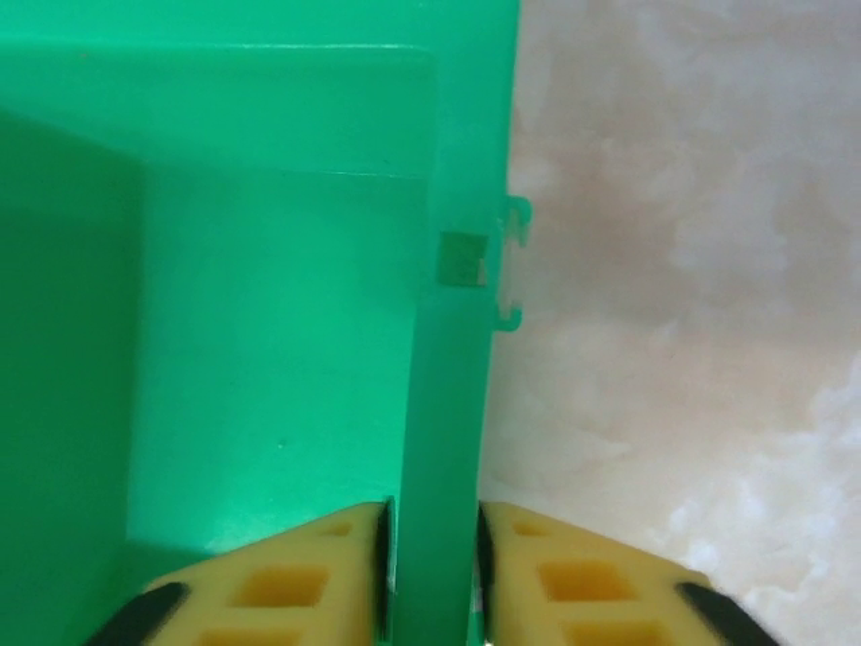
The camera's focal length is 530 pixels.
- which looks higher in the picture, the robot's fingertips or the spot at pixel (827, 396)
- the spot at pixel (827, 396)
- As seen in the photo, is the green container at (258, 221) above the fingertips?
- yes
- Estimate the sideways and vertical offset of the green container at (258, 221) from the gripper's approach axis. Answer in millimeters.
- left: 50 millimetres / up: 34 millimetres
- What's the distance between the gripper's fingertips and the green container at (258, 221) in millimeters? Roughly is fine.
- 102 millimetres
